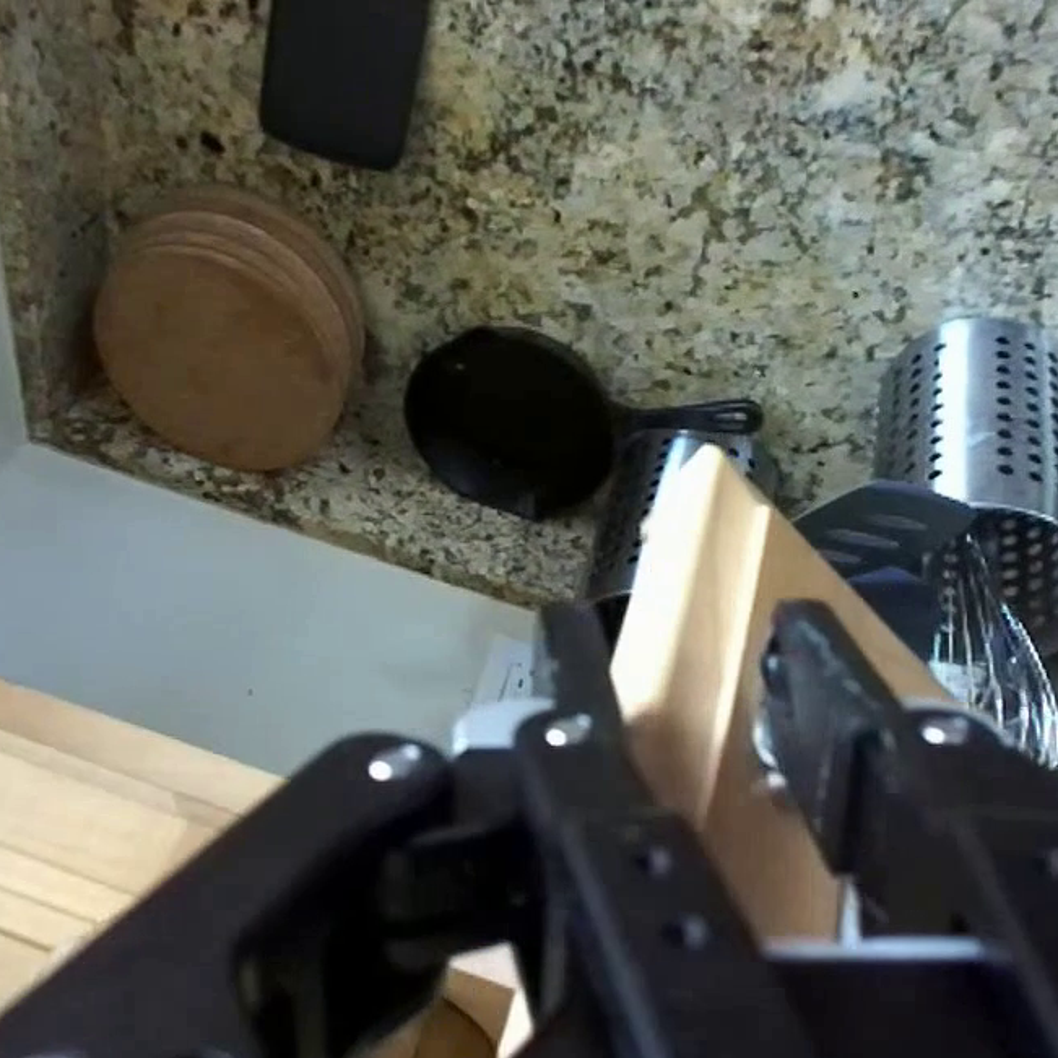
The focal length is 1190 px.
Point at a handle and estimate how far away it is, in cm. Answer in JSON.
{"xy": [728, 416], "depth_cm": 79.8}
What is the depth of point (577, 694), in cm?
13.9
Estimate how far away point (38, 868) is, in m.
0.333
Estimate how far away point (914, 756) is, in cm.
12.5
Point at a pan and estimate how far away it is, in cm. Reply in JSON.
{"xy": [519, 428], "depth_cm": 84.5}
